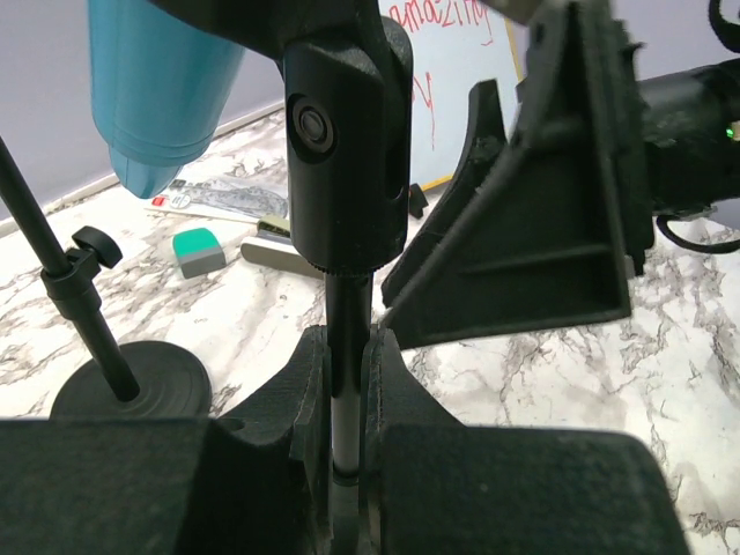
Q: Compare the depth of point (x=448, y=228) and point (x=260, y=251); which is closer to the camera?
A: point (x=448, y=228)
Q: Taking point (x=214, y=109) as the reference, how far behind it is point (x=109, y=300) in depth, in cm? Roughly is fine. Digits only.
A: 32
Q: which one closer to camera, point (x=117, y=94) or point (x=19, y=90)?
A: point (x=117, y=94)
Q: How far does the camera sit from point (x=168, y=138), in cm? Roughly is fine. Digits only.
A: 10
